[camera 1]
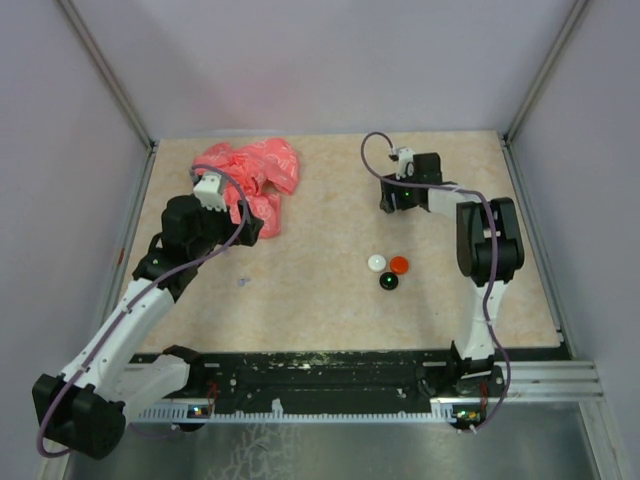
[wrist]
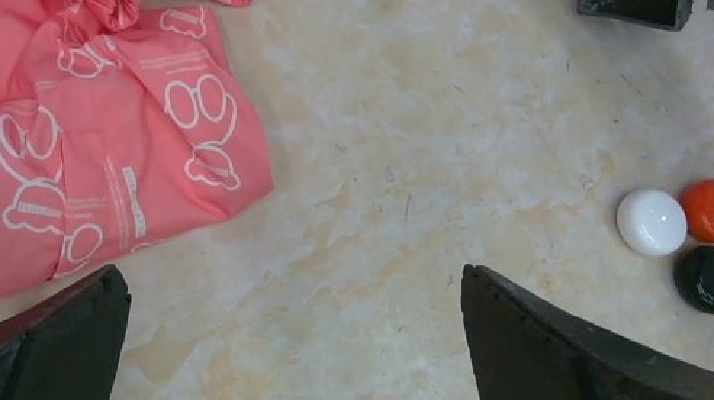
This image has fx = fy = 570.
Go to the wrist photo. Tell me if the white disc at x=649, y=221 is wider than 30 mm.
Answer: Yes
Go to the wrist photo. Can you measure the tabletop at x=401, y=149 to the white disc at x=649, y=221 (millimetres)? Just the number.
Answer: 182
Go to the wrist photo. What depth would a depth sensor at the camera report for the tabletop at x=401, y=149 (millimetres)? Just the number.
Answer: 395
